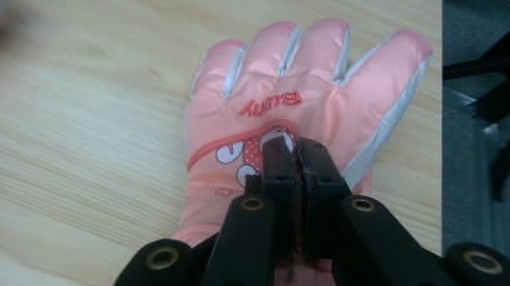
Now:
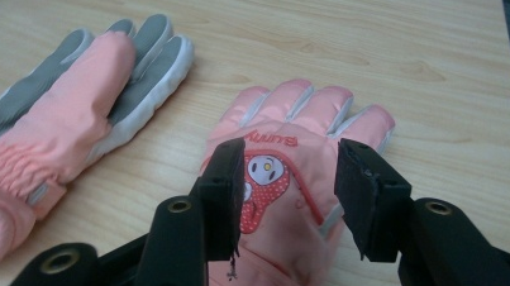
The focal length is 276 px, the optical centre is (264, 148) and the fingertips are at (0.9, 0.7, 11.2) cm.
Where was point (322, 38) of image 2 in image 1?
[223, 6]
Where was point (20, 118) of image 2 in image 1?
out of view
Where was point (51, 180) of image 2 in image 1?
out of view
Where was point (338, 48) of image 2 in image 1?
[241, 22]
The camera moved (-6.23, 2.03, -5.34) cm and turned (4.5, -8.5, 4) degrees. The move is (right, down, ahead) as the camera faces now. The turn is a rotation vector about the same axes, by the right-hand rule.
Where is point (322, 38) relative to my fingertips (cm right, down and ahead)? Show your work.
Same point in image 1: (223, 6)
Lens distortion: small
Without the rotation = (223, 6) rotated by (-4.5, 8.5, -4) degrees = (256, 36)
Disparity in x = 256 - 322 = -66 px
Pixels from centre = 256 - 264 = -8 px
Depth = (focal length × move right - pixels from centre × move ahead) / disparity = (276 × (-6.23) - (-8) × (-5.34)) / (-66) = (-1719.48 - 42.72) / (-66) = -1762.2 / (-66) = 26.7 cm
Right of the camera = (x - centre x) × depth / focal length = (322 - 264) × 26.7 / 276 = 5.6 cm
Down from the camera = (y - centre y) × depth / focal length = (38 - 148) × 26.7 / 276 = -10.6 cm
Offset = (right, down, depth) - fingertips = (5.6, -10.6, 26.7) - (0.9, 0.7, 11.2) = (4.7, -11.3, 15.5) cm
Between the fingers? no
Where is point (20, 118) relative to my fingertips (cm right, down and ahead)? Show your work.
Same point in image 1: out of view, so can't triangulate
Depth by eye ≈ 16.4 cm
Right of the camera = (x - centre x) × depth / focal length = (20 - 264) × 16.4 / 276 = -14.5 cm
Down from the camera = (y - centre y) × depth / focal length = (118 - 148) × 16.4 / 276 = -1.8 cm
Offset = (right, down, depth) - fingertips = (-14.5, -1.8, 16.4) - (0.9, 0.7, 11.2) = (-15.4, -2.5, 5.2) cm
Between the fingers? no
